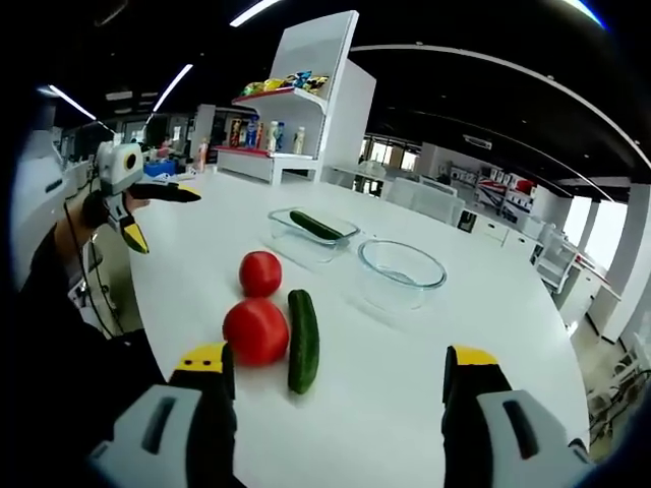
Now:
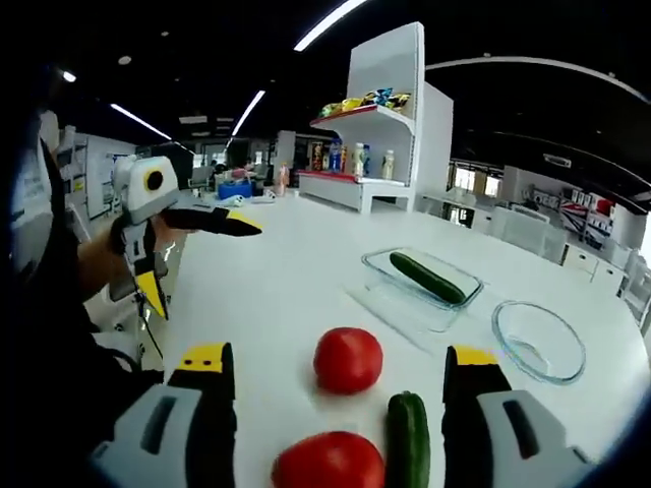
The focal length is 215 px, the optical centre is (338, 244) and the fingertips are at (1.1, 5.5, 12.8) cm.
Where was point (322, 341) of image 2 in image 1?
[244, 259]
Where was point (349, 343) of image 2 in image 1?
[259, 258]
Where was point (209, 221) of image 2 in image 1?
[164, 192]
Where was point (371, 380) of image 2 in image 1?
[276, 285]
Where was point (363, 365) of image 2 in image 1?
[270, 275]
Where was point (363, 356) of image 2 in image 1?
[270, 270]
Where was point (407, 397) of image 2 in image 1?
[298, 290]
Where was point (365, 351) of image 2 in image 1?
[269, 263]
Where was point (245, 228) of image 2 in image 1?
[191, 196]
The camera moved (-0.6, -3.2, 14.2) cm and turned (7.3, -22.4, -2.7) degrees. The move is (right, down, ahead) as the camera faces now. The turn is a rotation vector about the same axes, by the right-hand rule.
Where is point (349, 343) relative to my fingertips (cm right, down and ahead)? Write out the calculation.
In image 1: (259, 258)
Lens distortion: too large to triangulate
Estimated depth ≈ 18.0 cm
Right of the camera ≈ 1.0 cm
Down from the camera ≈ 9.0 cm
From the fingertips = (right, down, depth) − fingertips = (1.0, 9.0, 18.0) − (1.1, 5.5, 12.8) = (-0.1, 3.5, 5.2) cm
Would the fingertips close on that exact spot? no
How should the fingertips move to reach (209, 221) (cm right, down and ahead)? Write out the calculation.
In image 1: (164, 192)
Lens distortion: too large to triangulate
Estimated depth ≈ 23.5 cm
Right of the camera ≈ -16.3 cm
Down from the camera ≈ -3.0 cm
From the fingertips = (right, down, depth) − fingertips = (-16.3, -3.0, 23.5) − (1.1, 5.5, 12.8) = (-17.4, -8.5, 10.7) cm
Would the fingertips close on that exact spot? no
